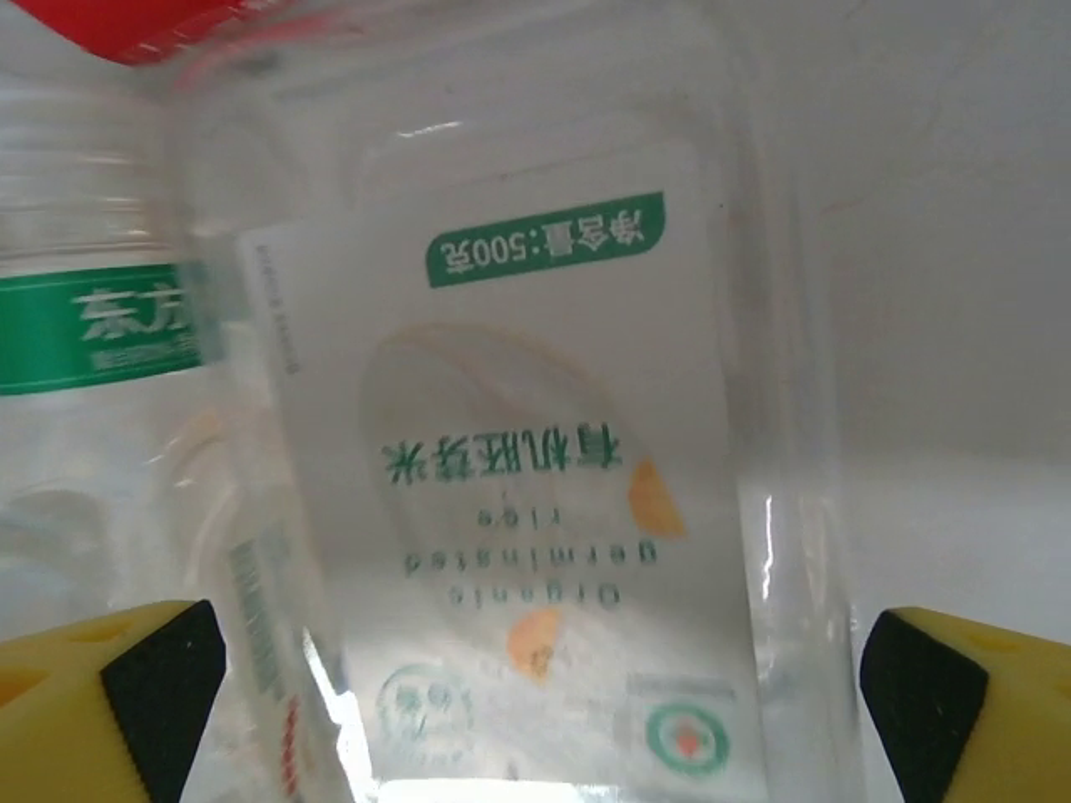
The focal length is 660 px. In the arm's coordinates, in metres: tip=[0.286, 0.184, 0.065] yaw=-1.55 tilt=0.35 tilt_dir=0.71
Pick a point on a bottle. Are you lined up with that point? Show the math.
Bottle: at (87, 235)
Going straight down, the gripper lands at: (541, 636)
Offset right in the picture ≈ -0.119 m
Offset up in the picture ≈ 0.058 m
Picture right, in the arm's axes = (cos(yaw), sin(yaw)) = (cos(-1.55), sin(-1.55)) = (0.021, -1.000)
Picture up, in the arm's axes = (-sin(yaw), cos(yaw)) = (1.000, 0.021)
Move = offset right × picture right + offset up × picture up = -0.119 × (0.021, -1.000) + 0.058 × (1.000, 0.021) = (0.056, 0.120) m
New position = tip + move = (0.286, 0.184) + (0.056, 0.120) = (0.342, 0.304) m
Length of the move = √(0.056² + 0.120²) = 0.132 m
Lined up (within 0.02 m)? 0.132 ≥ 0.02, so no
